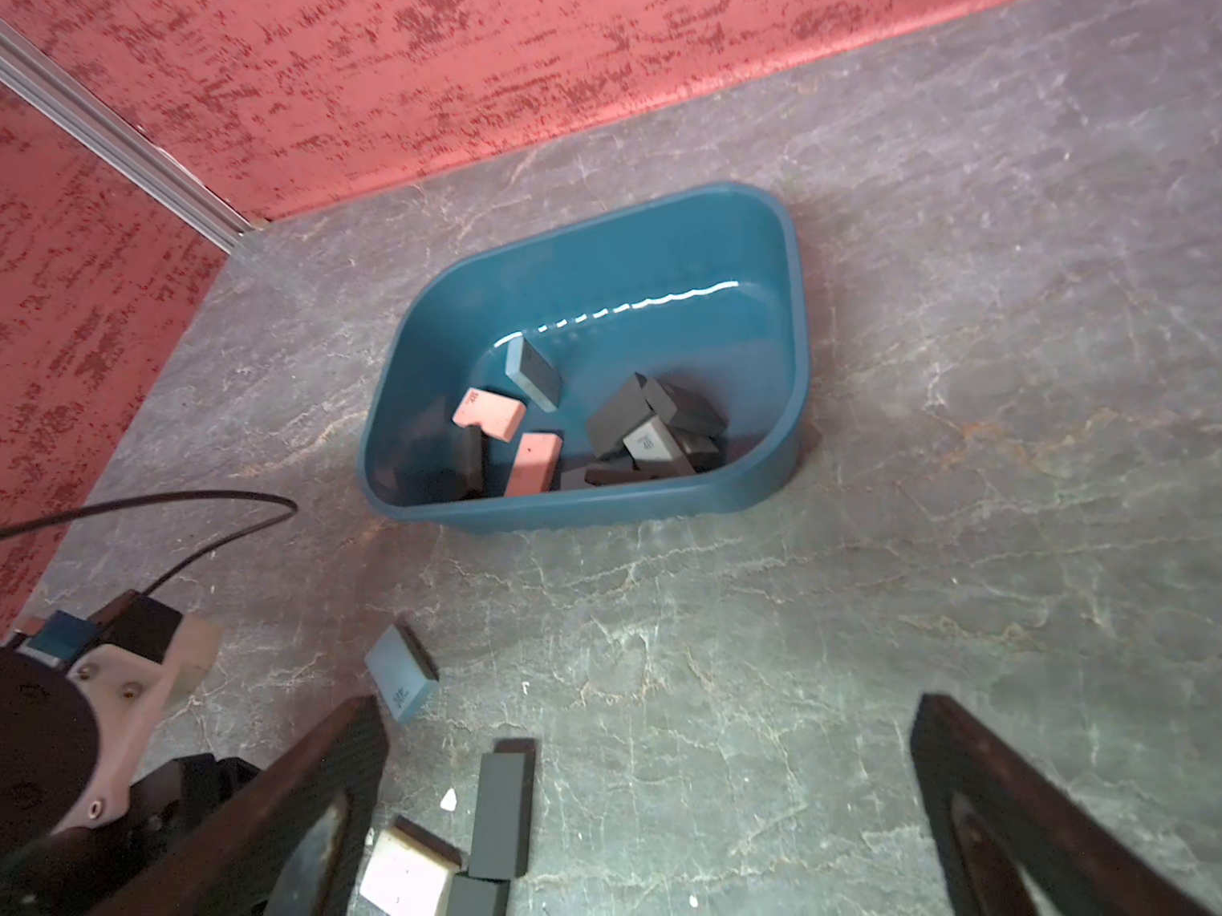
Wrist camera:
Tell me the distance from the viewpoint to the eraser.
Around 294 mm.
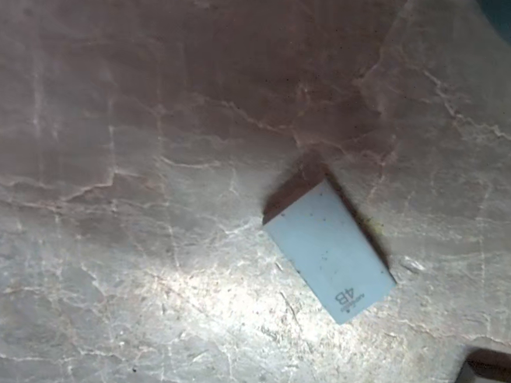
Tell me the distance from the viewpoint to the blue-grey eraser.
Around 127 mm.
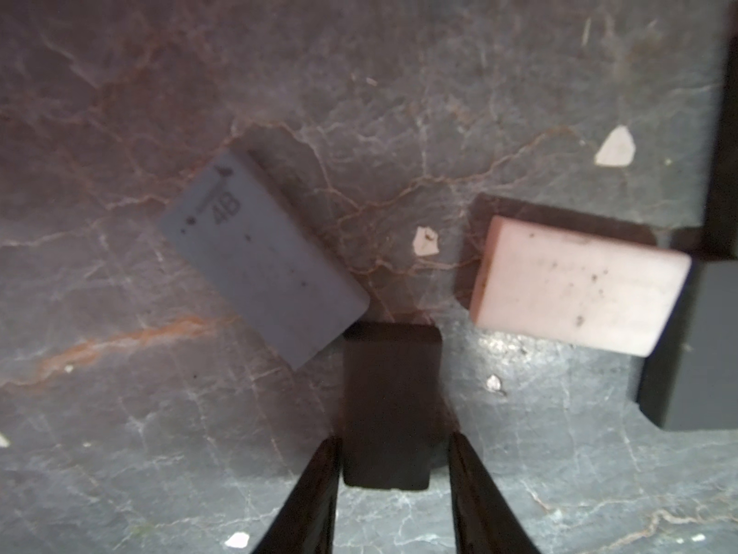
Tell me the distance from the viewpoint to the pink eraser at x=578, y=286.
Around 71 mm.
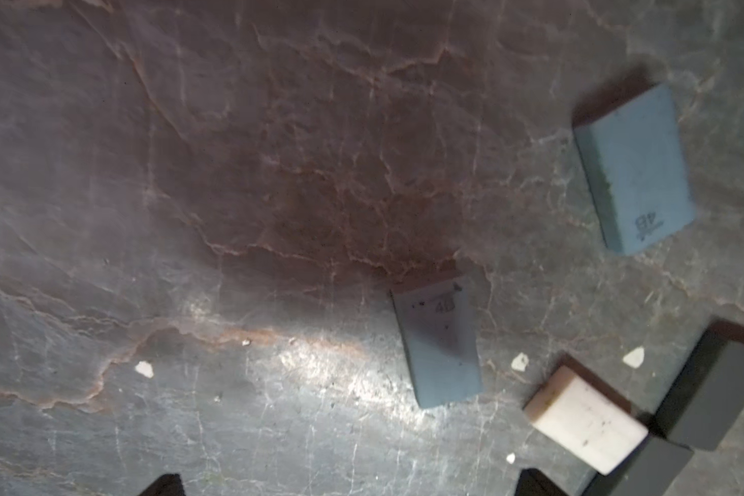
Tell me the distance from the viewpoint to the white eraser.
Around 134 mm.
